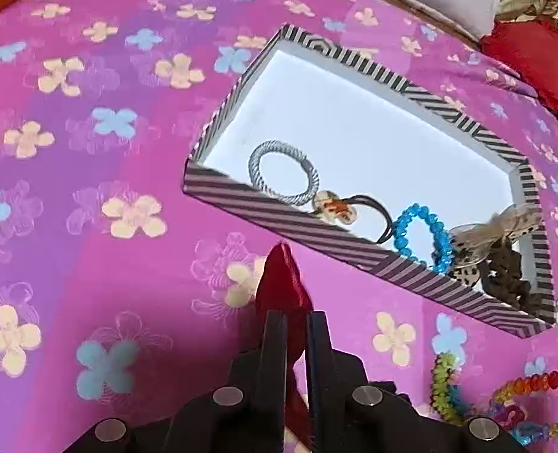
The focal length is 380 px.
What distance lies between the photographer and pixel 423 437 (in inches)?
2.43

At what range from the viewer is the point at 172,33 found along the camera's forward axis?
358 mm

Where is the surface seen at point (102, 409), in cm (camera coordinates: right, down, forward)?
(-9.7, 9.9, 17.4)

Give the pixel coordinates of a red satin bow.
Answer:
(282, 283)

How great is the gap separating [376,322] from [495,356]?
0.122 metres

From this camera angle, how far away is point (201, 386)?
0.650 feet

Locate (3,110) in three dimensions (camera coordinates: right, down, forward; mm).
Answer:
(-232, -98, 246)

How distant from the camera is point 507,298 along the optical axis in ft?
0.934

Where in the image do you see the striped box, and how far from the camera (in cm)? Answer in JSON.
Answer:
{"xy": [297, 225], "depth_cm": 24.9}

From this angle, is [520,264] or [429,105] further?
[429,105]

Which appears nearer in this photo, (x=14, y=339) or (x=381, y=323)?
(x=14, y=339)

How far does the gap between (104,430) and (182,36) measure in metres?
0.388

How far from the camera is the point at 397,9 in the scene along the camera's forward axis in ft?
1.905

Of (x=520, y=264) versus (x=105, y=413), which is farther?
(x=520, y=264)

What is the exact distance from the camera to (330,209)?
0.283 meters

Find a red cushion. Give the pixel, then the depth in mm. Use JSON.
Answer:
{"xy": [549, 77], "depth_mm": 645}

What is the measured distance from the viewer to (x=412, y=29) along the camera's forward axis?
1.783 feet

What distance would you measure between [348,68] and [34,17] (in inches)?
14.44

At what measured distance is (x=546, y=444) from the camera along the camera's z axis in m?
0.234

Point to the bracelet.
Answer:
(546, 378)

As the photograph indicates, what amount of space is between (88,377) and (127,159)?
0.156 metres
